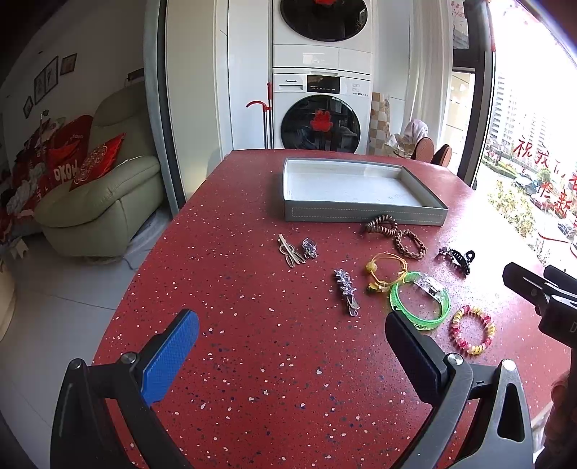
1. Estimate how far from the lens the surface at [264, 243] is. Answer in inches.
11.8 inches
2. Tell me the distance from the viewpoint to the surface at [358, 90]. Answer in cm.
105.3 centimetres
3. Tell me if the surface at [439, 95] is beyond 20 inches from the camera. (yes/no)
yes
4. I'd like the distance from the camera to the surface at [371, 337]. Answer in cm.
19.1 centimetres
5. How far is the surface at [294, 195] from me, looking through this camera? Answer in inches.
15.8 inches
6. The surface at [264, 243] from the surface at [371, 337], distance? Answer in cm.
18.1 centimetres
